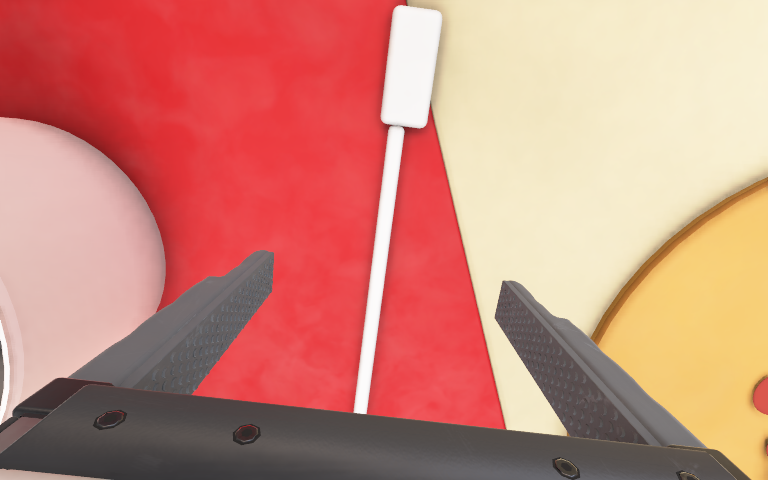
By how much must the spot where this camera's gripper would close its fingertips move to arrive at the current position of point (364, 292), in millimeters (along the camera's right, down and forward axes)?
(-21, 25, 147)

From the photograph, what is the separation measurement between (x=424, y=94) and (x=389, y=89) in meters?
0.029

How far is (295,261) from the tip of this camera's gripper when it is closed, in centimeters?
16.4

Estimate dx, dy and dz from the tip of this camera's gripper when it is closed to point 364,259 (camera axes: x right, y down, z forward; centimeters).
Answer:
(-2.0, -0.7, 13.9)

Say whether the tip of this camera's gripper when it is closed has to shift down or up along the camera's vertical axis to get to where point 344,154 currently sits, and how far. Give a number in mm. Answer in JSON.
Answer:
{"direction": "up", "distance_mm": 102}

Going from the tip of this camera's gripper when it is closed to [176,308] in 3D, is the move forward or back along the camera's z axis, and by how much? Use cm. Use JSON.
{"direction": "back", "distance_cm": 8.1}

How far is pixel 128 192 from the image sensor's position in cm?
31.6

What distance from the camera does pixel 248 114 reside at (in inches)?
12.32

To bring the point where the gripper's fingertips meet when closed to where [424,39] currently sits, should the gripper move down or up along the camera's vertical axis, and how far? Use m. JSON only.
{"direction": "up", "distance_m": 0.185}

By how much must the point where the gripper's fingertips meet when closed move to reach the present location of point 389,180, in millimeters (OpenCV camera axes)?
(3, -78, 110)

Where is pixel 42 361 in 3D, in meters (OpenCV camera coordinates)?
(-0.214, 0.076, 0.227)

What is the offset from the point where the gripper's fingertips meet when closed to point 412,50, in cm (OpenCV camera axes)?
(2.1, -17.7, 8.2)

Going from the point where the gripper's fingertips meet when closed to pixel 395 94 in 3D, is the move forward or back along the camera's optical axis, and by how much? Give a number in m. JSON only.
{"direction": "forward", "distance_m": 0.091}

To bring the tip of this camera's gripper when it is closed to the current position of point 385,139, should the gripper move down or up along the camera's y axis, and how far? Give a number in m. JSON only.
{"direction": "up", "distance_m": 0.114}

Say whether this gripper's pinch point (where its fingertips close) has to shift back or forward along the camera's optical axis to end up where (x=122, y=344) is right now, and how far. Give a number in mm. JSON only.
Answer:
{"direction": "back", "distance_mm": 104}

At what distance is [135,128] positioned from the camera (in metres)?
0.316

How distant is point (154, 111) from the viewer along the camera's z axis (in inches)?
12.31

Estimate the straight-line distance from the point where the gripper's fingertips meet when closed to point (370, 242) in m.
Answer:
0.137

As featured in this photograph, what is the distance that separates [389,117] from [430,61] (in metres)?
0.054

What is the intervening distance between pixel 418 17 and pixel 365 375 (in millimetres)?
324
